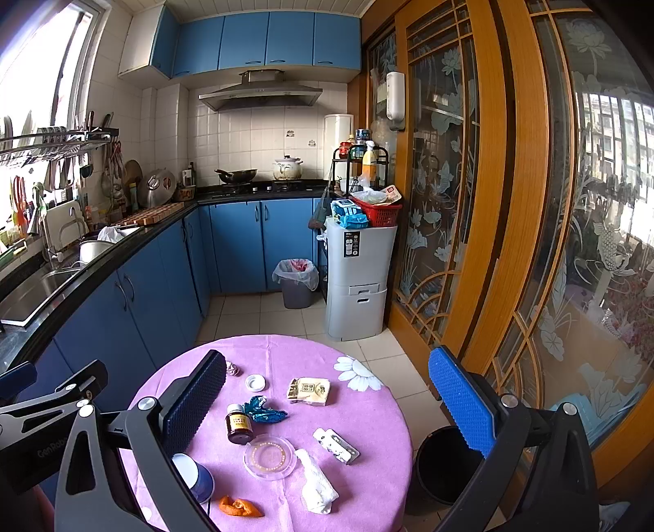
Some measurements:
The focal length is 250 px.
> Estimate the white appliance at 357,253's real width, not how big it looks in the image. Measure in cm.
Around 32.7 cm, I'd say.
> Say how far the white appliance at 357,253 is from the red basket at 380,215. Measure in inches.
It's about 8.8 in.
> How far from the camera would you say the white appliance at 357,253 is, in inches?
It's roughly 48.8 in from the lens.
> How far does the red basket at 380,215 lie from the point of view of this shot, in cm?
It's roughly 115.9 cm from the lens.
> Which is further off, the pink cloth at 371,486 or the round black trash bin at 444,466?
the round black trash bin
